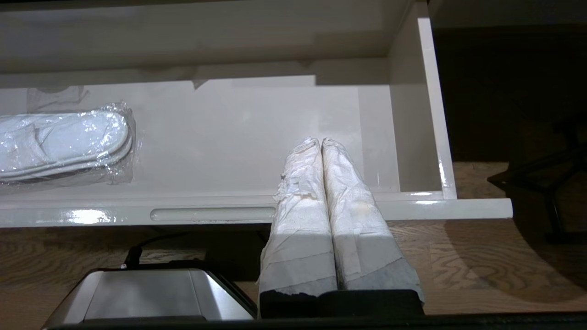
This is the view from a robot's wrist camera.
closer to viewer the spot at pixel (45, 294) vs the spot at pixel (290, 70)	spot at pixel (290, 70)
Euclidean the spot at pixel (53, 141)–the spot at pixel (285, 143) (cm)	38.9
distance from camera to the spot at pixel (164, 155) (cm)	52.0
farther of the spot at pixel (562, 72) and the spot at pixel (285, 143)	spot at pixel (562, 72)
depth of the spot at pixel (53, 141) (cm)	49.1
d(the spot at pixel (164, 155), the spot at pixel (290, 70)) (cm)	27.3
